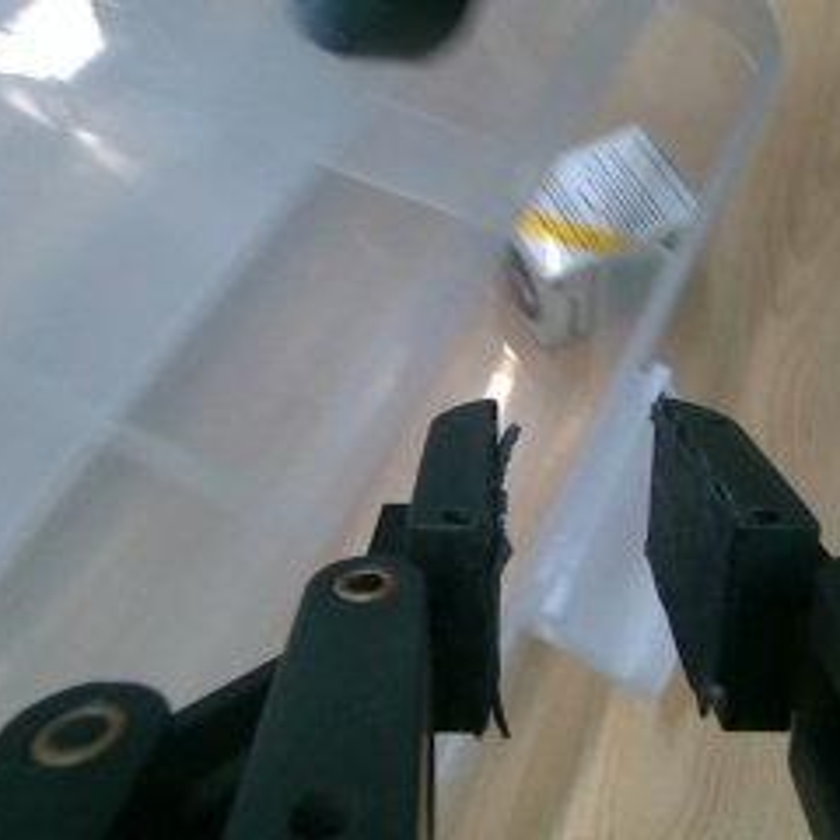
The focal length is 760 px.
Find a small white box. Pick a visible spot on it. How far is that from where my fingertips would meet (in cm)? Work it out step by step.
Where the fingertips would meet: pixel (566, 463), depth ≈ 11.2 cm
Small white box: pixel (614, 201), depth ≈ 25.1 cm
Ahead = object depth − fingertip depth = 25.1 − 11.2 = 13.9 cm
Right of the fingertips ≈ 2.9 cm
Down from the fingertips ≈ -7.9 cm
Straight-line distance = √(ahead² + right² + down²) = √(13.9² + 2.9² + (-7.9)²) = 16.2 cm
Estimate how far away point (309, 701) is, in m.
0.058
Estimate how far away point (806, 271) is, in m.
0.293
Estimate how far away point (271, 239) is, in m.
0.319
